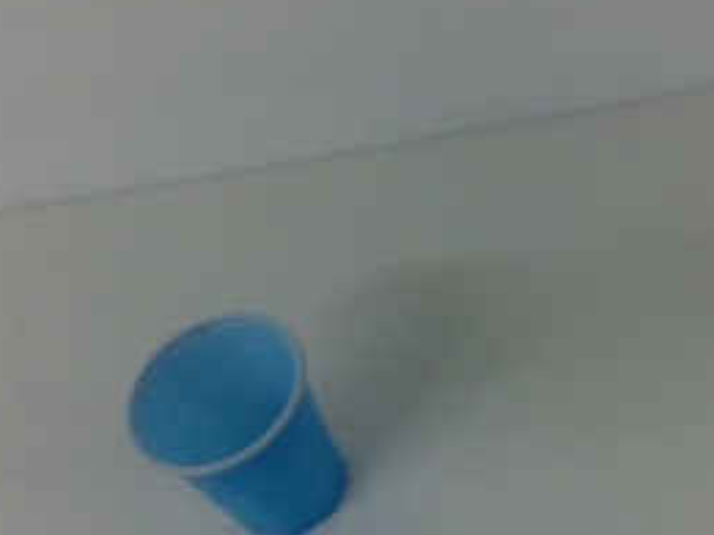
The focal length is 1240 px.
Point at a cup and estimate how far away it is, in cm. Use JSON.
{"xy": [226, 415], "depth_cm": 49.0}
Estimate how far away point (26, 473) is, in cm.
57.1
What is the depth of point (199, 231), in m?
0.636
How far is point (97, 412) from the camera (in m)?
0.581
